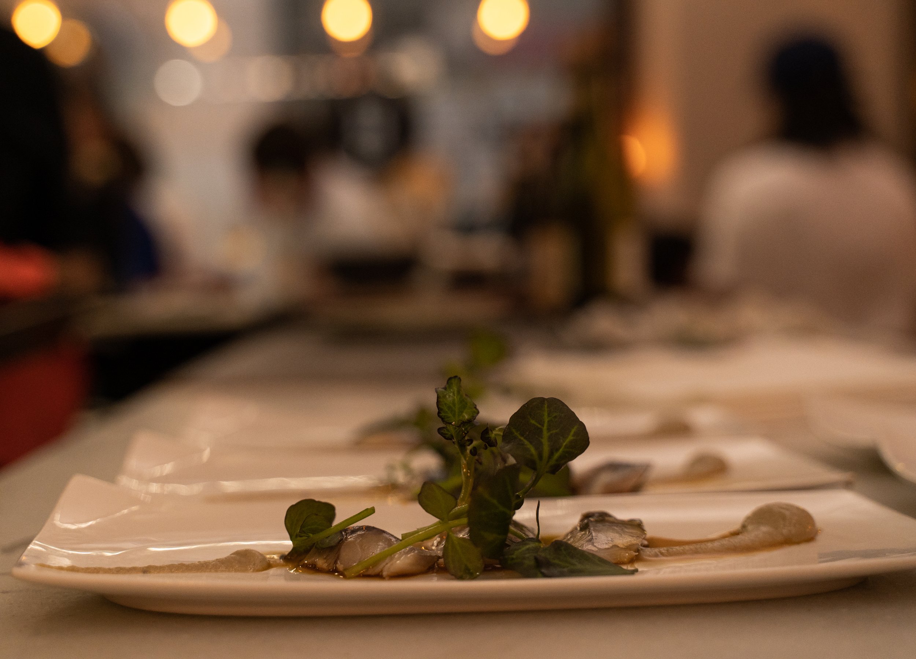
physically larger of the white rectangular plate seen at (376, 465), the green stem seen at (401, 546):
white rectangular plate
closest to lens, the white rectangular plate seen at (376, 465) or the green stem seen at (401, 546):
green stem
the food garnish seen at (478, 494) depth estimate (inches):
13.9
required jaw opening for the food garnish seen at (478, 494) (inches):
2.1
